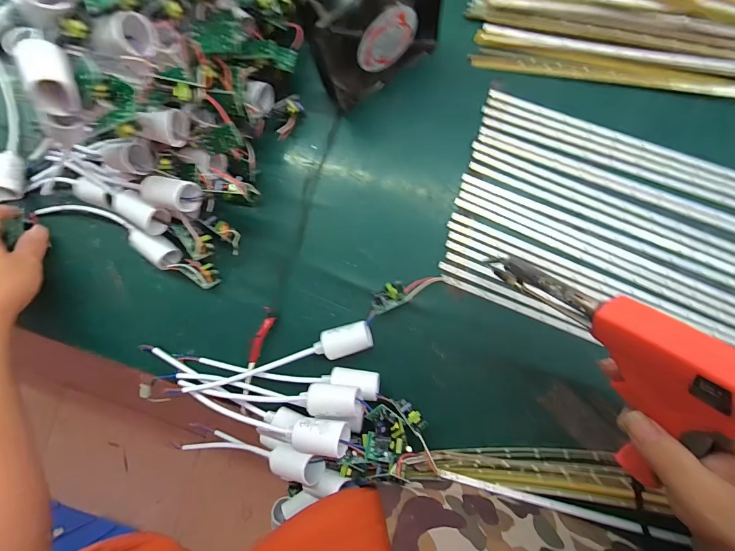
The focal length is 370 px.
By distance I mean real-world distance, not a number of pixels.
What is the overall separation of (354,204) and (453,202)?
0.324 ft

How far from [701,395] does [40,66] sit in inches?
17.81

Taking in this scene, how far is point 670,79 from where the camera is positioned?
0.36 meters

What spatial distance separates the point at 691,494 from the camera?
0.23 meters

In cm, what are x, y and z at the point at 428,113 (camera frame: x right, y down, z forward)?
(6.4, -17.0, 39.7)

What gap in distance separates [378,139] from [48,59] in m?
0.27

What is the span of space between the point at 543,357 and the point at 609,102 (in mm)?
268

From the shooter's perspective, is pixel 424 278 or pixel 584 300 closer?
pixel 584 300

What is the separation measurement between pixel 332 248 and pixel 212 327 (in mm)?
151

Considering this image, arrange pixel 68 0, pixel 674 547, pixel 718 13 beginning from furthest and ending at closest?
pixel 718 13, pixel 674 547, pixel 68 0

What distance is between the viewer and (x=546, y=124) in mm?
377

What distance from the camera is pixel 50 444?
3.838 ft

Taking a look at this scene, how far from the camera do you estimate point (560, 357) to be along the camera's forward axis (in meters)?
0.34

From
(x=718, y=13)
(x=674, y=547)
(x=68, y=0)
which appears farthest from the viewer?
(x=718, y=13)

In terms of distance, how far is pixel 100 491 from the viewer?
118.7cm

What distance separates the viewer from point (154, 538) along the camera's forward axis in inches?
11.40

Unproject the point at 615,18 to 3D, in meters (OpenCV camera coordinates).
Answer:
(0.237, -0.245, 0.364)

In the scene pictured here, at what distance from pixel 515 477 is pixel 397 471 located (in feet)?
0.36

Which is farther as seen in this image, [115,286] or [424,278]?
[115,286]

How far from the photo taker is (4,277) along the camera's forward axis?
1.135 ft

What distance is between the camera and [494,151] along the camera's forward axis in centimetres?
37.6

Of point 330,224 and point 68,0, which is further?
point 330,224

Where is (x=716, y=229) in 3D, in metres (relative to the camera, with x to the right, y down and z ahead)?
(0.317, -0.042, 0.344)
